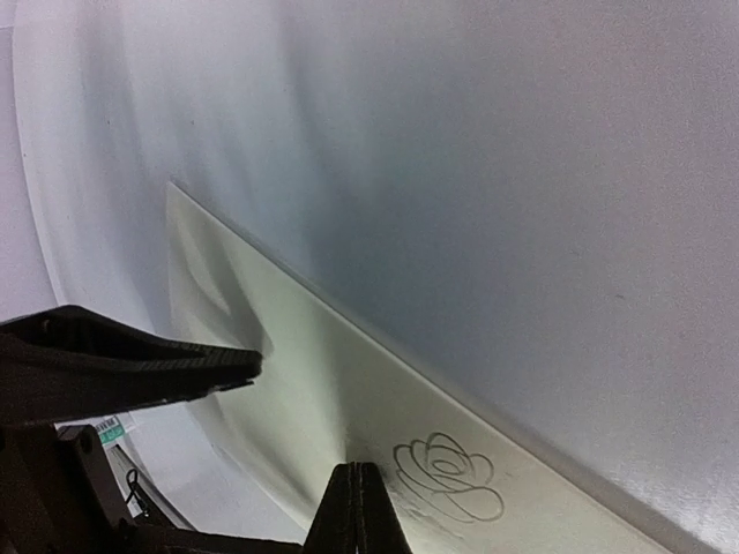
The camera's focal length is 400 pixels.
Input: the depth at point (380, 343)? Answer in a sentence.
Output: Point (380, 343) sits 3.0 in from the camera.
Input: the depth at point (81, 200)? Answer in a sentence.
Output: Point (81, 200) sits 7.8 in from the camera.
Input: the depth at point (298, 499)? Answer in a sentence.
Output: Point (298, 499) sits 5.1 in from the camera.
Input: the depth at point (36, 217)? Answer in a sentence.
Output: Point (36, 217) sits 16.7 in from the camera.
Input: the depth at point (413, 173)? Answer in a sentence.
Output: Point (413, 173) sits 2.3 in from the camera.
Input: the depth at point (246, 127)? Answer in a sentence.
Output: Point (246, 127) sits 3.2 in from the camera.
